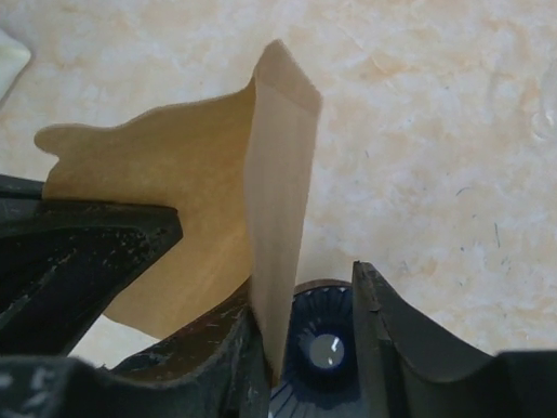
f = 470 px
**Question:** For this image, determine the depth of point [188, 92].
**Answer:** 479 mm

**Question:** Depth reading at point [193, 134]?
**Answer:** 133 mm

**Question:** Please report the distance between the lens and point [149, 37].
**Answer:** 489 mm

